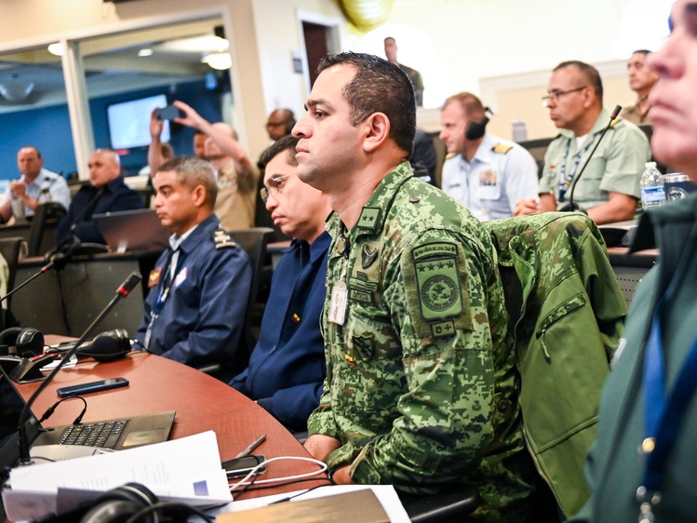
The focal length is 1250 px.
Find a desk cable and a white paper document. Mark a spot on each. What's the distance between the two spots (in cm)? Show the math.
Desk cable: pixel (277, 479), depth ≈ 168.7 cm
White paper document: pixel (330, 490), depth ≈ 162.4 cm
Offset in the image plane ≈ 7.8 cm
Depth offset = 168.7 - 162.4 = 6.3 cm
Straight-line distance = √(offset in the image plane² + depth offset²) = √(7.8² + 6.3²) = 10.0 cm
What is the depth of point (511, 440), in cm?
183.8
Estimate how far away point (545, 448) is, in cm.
176.3
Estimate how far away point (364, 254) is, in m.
1.893
